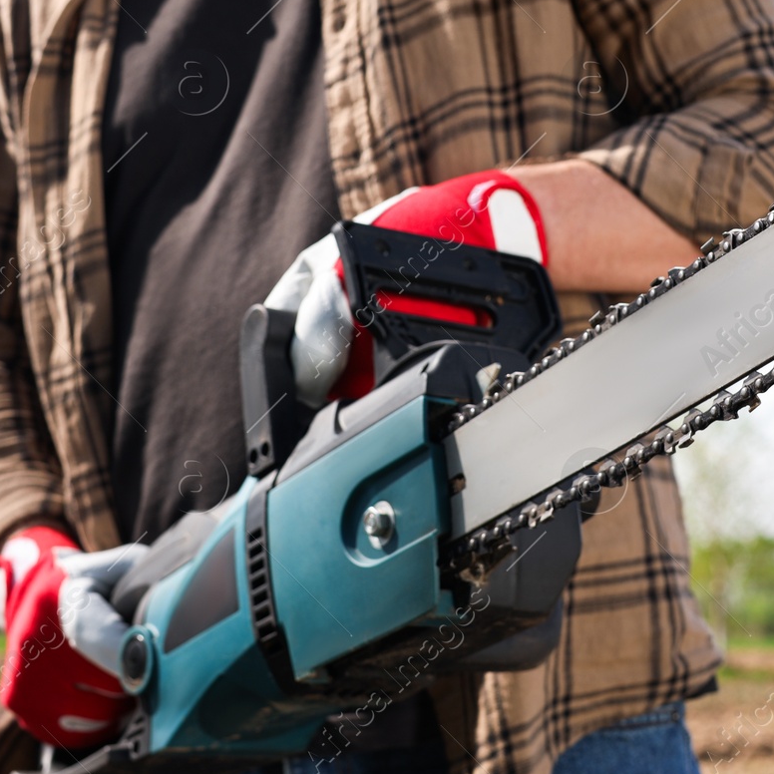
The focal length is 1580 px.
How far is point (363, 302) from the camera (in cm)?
86.5
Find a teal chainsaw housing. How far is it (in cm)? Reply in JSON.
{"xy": [323, 558], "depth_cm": 84.9}
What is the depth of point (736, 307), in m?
0.755
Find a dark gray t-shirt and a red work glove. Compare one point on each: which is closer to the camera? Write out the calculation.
Dark gray t-shirt: at (216, 143), depth ≈ 124.9 cm
Red work glove: at (411, 212), depth ≈ 91.7 cm
Comparison: 91.7 < 124.9
Answer: red work glove
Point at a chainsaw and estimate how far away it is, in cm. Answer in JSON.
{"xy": [523, 436], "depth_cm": 78.0}
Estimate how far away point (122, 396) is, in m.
1.235
